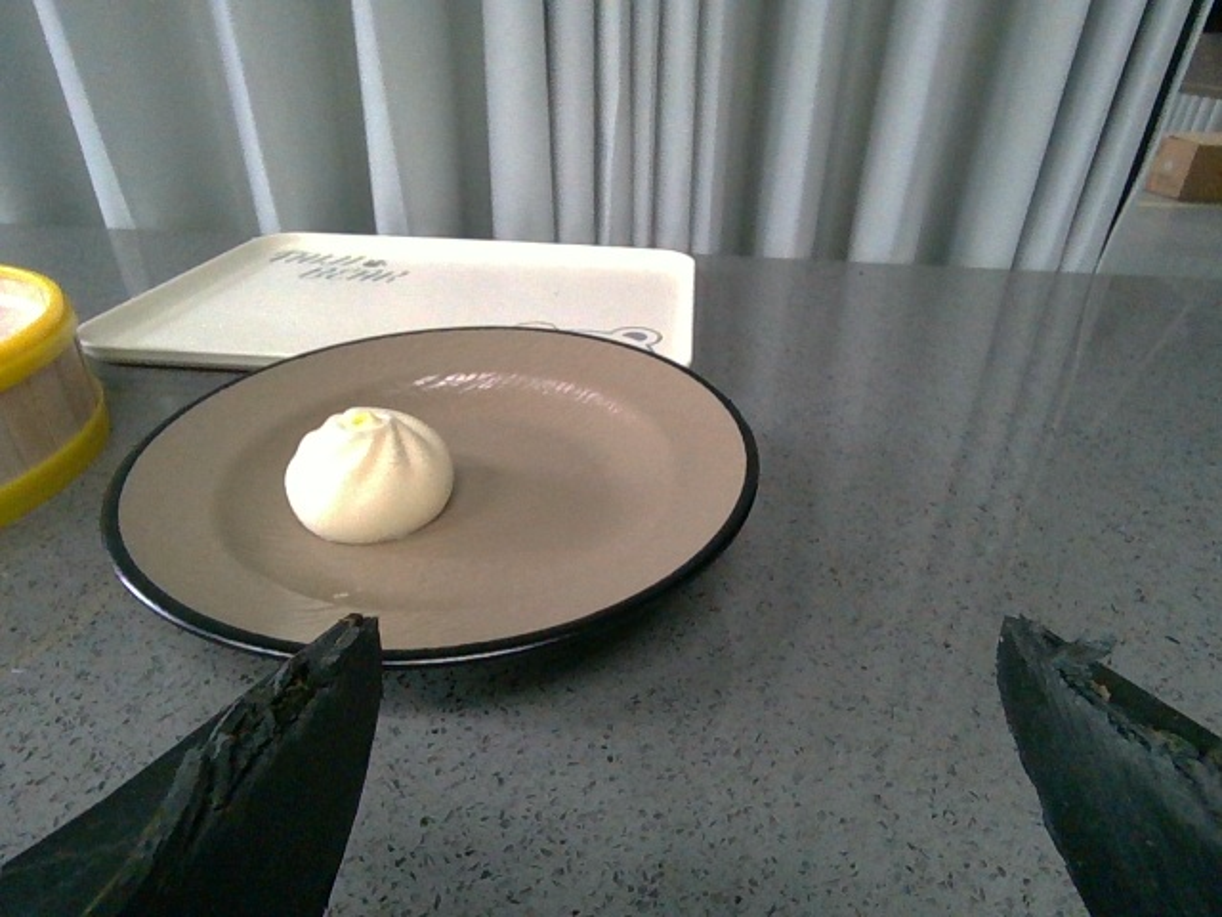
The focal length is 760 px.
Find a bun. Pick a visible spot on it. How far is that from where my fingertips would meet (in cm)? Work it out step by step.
Where the fingertips would meet: pixel (671, 638), depth ~ 10.0 cm
Bun: pixel (367, 476), depth ~ 25.3 cm
Ahead = object depth - fingertip depth = 25.3 - 10.0 = 15.3 cm
Right of the fingertips ~ -8.9 cm
Down from the fingertips ~ -2.0 cm
Straight-line distance = sqrt(ahead**2 + right**2 + down**2) = sqrt(15.3**2 + (-8.9)**2 + (-2.0)**2) = 17.8 cm
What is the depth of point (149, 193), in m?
0.737
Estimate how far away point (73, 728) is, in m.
0.224
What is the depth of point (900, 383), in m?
0.456
